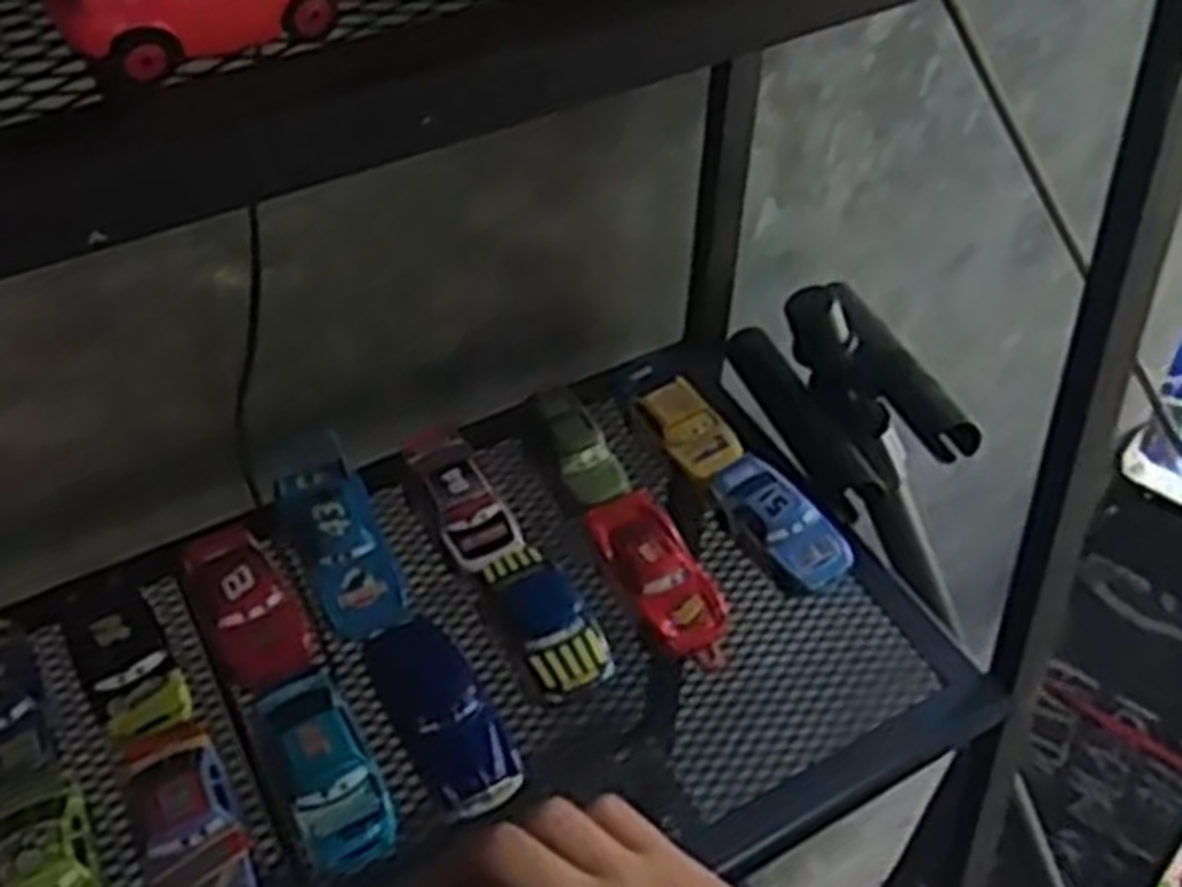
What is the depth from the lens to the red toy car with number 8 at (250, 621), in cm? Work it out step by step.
Edge pixels: (215, 531), (284, 684)
Physical size across the view ≈ 7.0 cm
Size in pixels = √((284 − 215)² + (684 − 531)²) = 168 px
Focal length ≈ 1280 px
Depth = focal length × physical size ÷ size in pixels = 1280 × 7.0 ÷ 168 = 53.3 cm
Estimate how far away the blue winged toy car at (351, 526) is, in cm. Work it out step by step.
Edge pixels: (292, 443), (385, 631)
Physical size across the view ≈ 9.1 cm
Size in pixels = √((385 − 292)² + (631 − 443)²) = 210 px
Depth = focal length × physical size ÷ size in pixels = 1280 × 9.1 ÷ 210 = 55.5 cm
